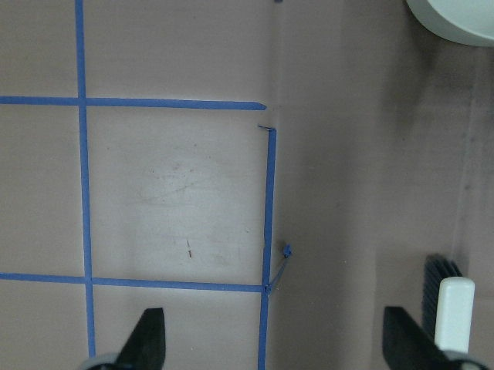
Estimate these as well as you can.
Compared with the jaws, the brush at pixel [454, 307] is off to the right.
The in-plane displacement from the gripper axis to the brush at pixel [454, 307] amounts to 22.3 centimetres right and 11.1 centimetres down.
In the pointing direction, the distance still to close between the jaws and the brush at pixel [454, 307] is 24.3 centimetres.
